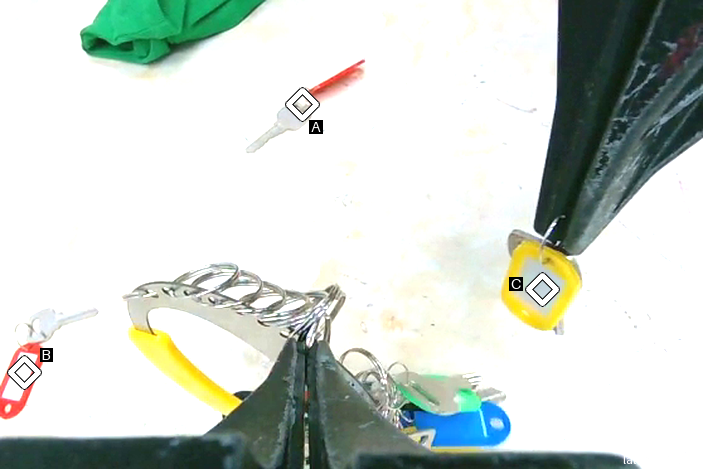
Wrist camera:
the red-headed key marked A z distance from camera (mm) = 353
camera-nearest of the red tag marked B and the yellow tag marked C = yellow tag
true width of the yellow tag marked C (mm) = 21
